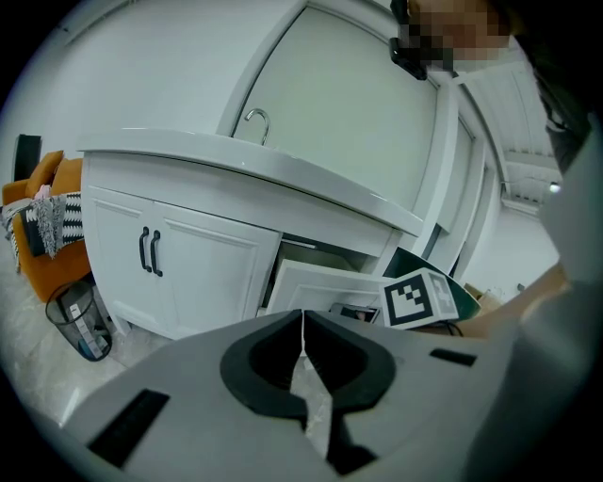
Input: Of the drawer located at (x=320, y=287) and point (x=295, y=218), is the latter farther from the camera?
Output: Yes
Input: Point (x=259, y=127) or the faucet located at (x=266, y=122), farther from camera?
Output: Point (x=259, y=127)
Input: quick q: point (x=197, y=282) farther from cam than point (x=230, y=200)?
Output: Yes
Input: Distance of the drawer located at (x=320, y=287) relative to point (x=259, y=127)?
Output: About 98.1 cm
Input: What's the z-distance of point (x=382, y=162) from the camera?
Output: About 94.8 cm
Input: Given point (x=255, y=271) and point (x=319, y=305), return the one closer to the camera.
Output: Point (x=319, y=305)
